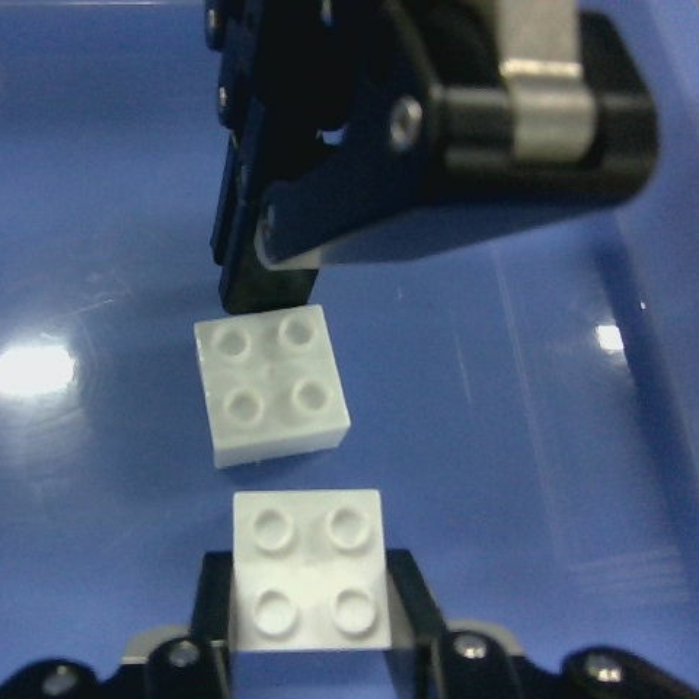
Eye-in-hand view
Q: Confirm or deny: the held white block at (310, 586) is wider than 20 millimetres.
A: yes
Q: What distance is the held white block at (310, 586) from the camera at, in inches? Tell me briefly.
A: Along the camera's viewing axis, the held white block at (310, 586) is 5.4 inches out.
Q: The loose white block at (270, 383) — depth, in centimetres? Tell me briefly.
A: The loose white block at (270, 383) lies at roughly 15.6 centimetres from the camera.
